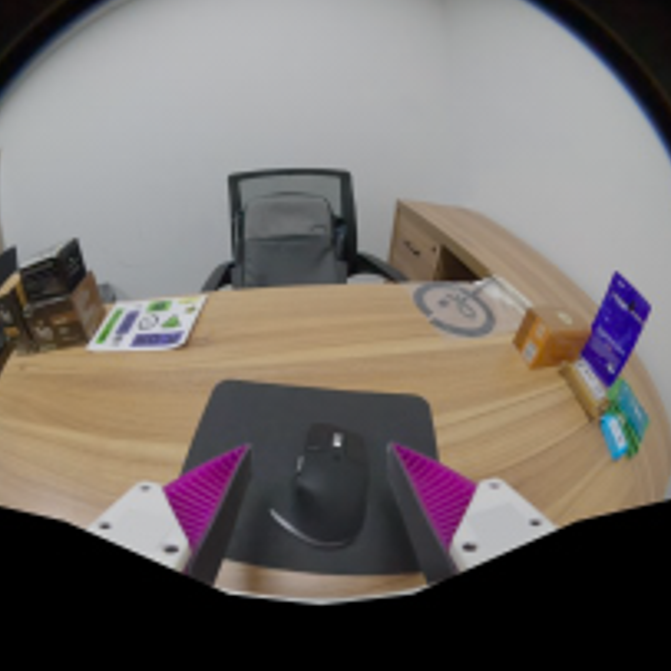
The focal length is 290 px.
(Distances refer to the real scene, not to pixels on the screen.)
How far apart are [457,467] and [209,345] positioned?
34.7 centimetres

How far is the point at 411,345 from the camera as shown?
409mm

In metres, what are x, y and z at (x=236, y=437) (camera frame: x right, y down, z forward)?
(-0.100, 0.104, 0.268)

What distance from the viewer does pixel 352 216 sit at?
929 mm

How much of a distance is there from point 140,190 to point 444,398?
66.25 inches

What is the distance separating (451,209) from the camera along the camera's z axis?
1214 mm

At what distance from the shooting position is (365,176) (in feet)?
4.568

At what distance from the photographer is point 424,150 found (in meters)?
1.327

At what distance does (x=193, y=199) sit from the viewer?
128.0cm

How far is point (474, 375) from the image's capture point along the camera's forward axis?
0.370 m

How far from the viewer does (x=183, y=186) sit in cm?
122.0

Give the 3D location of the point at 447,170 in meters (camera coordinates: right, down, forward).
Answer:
(0.672, -0.973, 1.406)

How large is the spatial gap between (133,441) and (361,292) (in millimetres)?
427

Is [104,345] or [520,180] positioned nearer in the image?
[104,345]

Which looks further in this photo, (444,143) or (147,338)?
(444,143)

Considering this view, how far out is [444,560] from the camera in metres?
0.063

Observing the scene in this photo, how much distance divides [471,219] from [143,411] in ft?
4.327

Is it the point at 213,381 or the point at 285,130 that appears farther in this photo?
the point at 285,130

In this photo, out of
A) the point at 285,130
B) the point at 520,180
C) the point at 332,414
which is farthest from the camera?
the point at 285,130

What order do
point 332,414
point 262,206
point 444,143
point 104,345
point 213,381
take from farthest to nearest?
point 444,143 → point 262,206 → point 104,345 → point 213,381 → point 332,414

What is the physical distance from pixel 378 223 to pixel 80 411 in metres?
1.619

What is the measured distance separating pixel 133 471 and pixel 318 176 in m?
0.983

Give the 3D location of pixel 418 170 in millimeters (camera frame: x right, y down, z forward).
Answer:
(477, -935, 1398)
